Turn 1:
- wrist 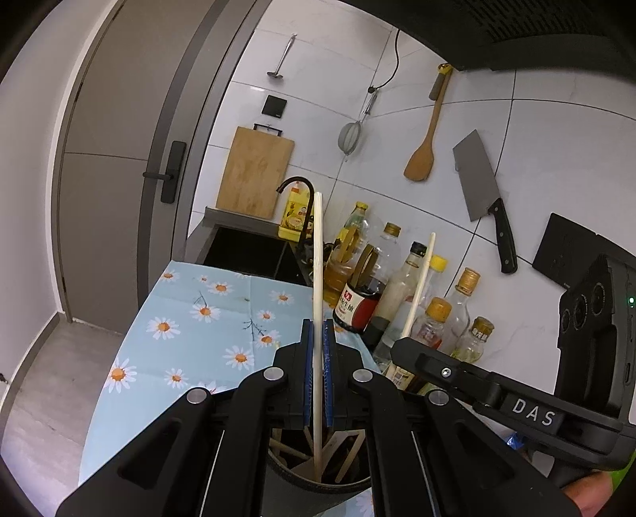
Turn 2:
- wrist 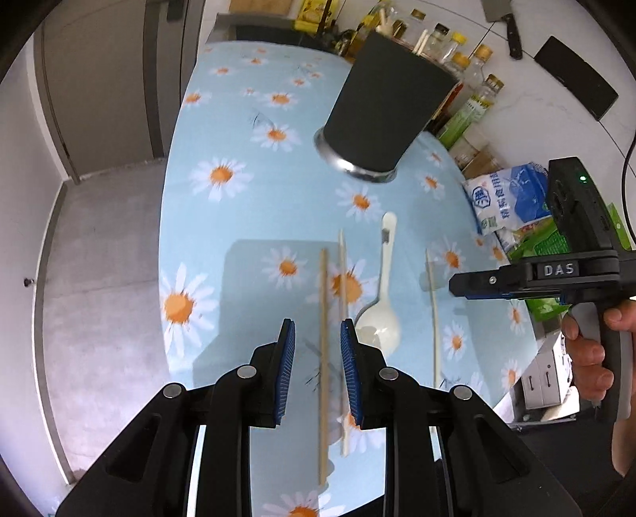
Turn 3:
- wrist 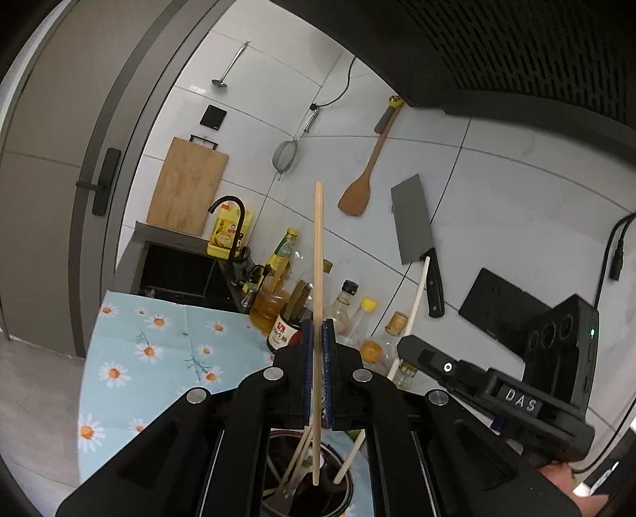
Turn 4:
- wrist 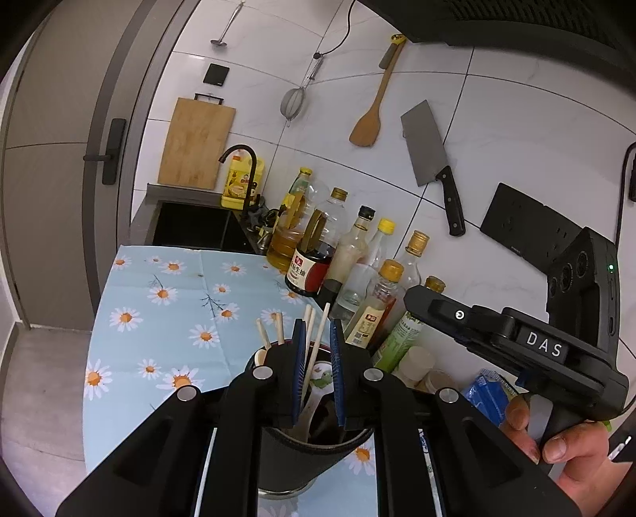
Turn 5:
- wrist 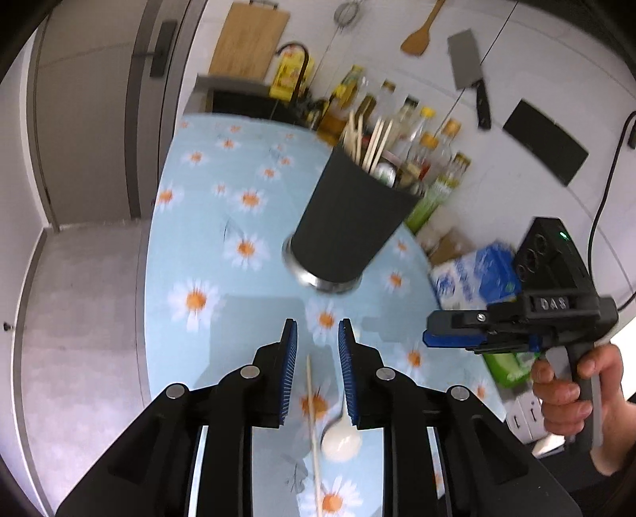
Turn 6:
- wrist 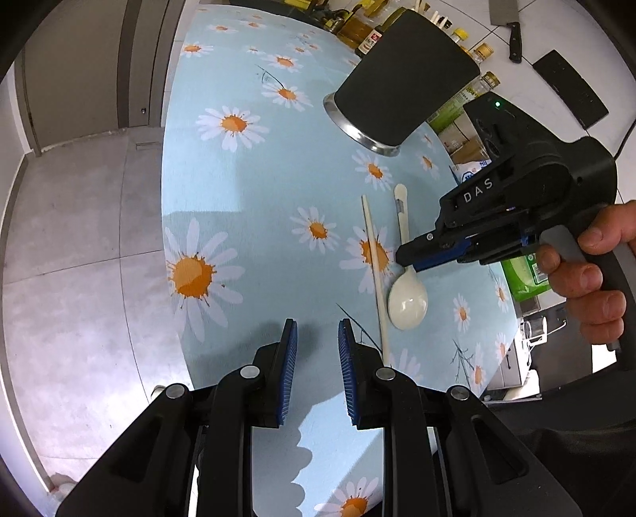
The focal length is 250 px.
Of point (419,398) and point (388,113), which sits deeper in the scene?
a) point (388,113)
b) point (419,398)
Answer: a)
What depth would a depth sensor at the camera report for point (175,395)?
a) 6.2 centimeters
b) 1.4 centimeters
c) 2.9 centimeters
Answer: a)
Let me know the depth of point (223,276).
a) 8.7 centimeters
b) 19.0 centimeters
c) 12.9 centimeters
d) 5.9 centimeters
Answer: c)
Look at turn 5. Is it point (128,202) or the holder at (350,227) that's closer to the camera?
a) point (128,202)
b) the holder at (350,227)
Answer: b)
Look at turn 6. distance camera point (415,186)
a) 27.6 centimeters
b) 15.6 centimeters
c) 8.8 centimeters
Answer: a)
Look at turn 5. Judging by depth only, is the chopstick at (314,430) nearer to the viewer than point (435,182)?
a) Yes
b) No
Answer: a)
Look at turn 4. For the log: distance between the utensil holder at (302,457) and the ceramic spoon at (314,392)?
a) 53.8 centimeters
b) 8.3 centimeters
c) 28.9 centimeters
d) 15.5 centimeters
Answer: b)
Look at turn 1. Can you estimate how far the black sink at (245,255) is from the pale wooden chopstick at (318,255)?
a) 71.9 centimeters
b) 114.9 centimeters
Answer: a)
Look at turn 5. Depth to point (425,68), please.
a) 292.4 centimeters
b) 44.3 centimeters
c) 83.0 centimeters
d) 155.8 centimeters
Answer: b)
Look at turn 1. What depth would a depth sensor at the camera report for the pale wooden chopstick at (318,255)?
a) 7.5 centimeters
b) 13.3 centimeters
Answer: b)
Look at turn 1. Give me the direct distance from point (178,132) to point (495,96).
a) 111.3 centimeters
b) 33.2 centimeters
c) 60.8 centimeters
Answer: a)
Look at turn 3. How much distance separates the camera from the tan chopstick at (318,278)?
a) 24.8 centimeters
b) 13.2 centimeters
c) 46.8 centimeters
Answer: b)
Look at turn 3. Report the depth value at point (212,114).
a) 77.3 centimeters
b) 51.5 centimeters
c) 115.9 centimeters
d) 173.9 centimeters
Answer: a)
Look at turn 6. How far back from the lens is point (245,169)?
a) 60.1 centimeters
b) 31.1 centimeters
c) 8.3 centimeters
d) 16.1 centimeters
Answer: d)
